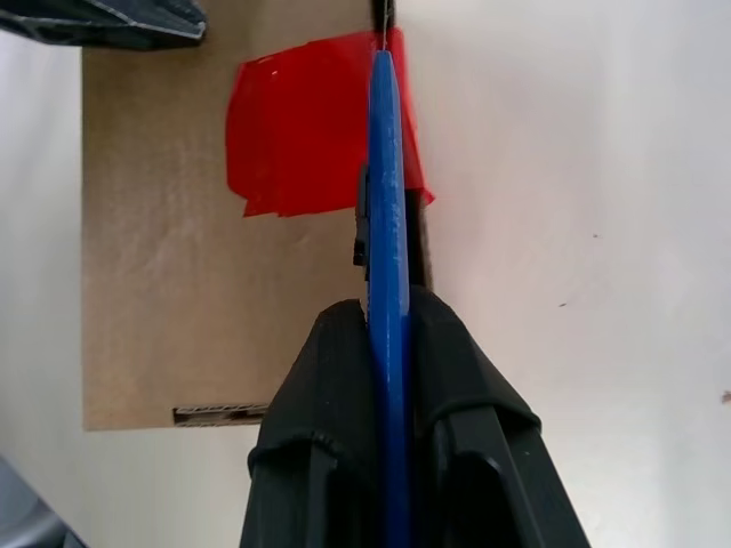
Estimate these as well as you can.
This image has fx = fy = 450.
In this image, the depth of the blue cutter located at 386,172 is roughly 3.4 in.
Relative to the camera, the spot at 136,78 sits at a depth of 5.0 in.
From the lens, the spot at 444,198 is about 6.7 in away.
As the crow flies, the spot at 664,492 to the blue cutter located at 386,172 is 5.7 in.
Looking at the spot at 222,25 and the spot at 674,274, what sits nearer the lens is the spot at 222,25.
